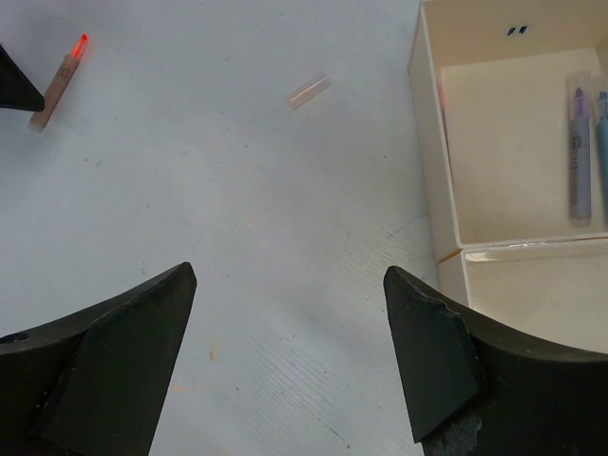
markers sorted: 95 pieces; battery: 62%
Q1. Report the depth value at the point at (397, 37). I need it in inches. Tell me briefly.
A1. Roughly 12.5 in.

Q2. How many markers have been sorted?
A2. 95 pieces have been sorted.

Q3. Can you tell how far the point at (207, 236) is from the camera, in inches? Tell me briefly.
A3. Roughly 12.1 in from the viewpoint.

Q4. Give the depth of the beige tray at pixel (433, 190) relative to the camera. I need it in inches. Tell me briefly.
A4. Approximately 10.3 in.

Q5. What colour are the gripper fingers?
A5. Black

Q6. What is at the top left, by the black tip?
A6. A marker with a red-orange tip

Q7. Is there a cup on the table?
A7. No, there isn't

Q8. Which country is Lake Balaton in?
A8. Hungary

